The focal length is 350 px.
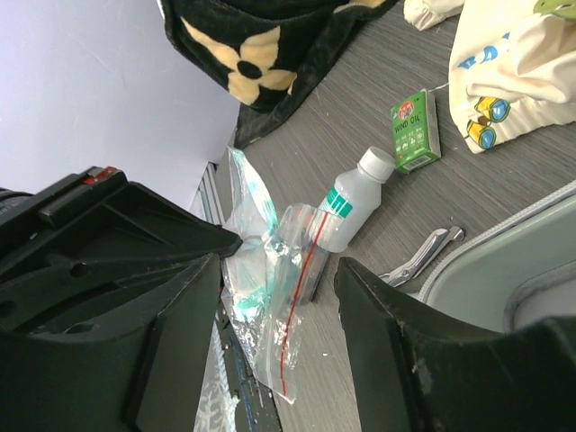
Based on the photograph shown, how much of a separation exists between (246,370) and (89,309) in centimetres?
35.8

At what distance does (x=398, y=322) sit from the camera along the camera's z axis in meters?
0.078

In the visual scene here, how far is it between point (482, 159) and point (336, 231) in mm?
132

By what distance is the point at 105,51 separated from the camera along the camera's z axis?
62.4 centimetres

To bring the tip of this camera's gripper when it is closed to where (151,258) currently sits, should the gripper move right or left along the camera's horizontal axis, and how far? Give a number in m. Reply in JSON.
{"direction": "left", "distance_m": 0.066}

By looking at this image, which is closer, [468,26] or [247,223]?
[247,223]

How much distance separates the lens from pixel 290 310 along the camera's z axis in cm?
14.1

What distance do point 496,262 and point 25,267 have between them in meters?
0.221

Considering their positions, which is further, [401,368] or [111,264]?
[111,264]

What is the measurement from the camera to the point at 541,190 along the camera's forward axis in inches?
8.37

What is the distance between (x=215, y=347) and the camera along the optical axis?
1.945ft

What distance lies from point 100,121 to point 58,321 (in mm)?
637

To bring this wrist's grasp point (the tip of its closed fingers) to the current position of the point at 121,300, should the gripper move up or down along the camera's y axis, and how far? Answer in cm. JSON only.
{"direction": "down", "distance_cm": 2.5}

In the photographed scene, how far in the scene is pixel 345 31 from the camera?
39.5 cm

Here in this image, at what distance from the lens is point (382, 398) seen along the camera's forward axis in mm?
85

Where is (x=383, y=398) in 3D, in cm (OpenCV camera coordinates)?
(2.4, 4.3, 8.4)

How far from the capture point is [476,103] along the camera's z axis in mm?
230

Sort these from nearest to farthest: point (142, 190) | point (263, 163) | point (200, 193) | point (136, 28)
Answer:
point (142, 190)
point (263, 163)
point (136, 28)
point (200, 193)

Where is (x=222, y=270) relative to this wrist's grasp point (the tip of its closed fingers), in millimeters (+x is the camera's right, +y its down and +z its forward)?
(-31, 10, 43)

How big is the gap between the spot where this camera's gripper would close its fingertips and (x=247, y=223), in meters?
0.047

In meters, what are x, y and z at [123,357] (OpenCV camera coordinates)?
(-0.028, 0.024, 0.062)

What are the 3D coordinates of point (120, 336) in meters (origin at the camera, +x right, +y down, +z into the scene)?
(-0.030, 0.021, 0.065)

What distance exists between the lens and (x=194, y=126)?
0.768 metres

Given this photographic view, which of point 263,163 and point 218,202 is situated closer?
point 263,163

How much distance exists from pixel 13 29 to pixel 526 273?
2.485 ft

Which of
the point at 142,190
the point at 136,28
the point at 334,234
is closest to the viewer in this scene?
the point at 142,190

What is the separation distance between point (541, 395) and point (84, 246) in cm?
20.5
